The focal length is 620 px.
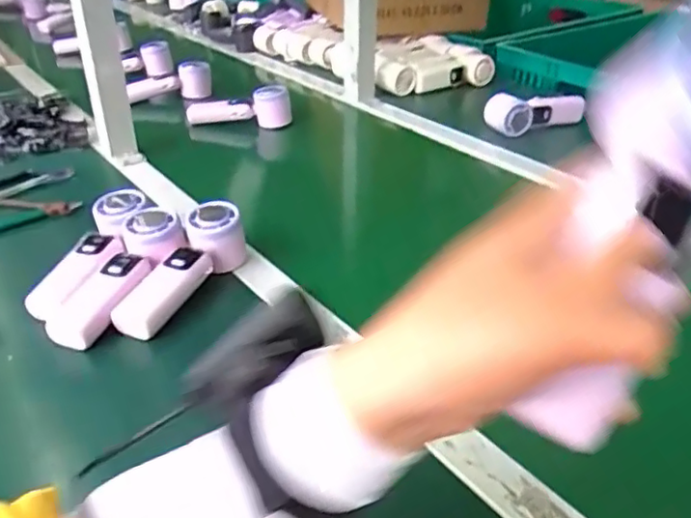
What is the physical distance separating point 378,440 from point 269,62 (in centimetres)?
123.3

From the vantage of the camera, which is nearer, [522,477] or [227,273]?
[522,477]

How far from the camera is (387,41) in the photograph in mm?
1265

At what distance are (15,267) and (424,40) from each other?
0.92m

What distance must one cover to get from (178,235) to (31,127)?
508mm

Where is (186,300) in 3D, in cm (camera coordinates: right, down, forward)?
(-14.7, 3.8, 57.8)

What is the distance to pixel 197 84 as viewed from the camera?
1.16 meters

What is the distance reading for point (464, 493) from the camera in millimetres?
420

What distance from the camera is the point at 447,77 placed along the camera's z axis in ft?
3.73

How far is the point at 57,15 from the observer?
167.0 centimetres

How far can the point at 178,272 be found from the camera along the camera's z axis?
57.7cm

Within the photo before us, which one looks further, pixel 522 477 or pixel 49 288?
pixel 49 288

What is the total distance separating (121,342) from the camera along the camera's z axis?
54.7 centimetres

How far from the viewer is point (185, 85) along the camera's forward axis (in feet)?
3.78

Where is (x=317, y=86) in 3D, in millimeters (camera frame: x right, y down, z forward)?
(-56, -342, 1238)

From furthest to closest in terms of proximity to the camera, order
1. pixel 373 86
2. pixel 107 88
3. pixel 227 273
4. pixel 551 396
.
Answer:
pixel 373 86, pixel 107 88, pixel 227 273, pixel 551 396

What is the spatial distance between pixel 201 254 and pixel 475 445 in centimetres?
30.8

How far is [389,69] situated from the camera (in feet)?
3.74

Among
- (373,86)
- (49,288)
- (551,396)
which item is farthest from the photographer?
(373,86)

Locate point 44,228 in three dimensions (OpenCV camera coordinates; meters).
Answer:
(-0.355, -0.036, 0.738)

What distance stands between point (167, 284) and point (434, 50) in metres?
0.84

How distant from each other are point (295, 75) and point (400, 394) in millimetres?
1176
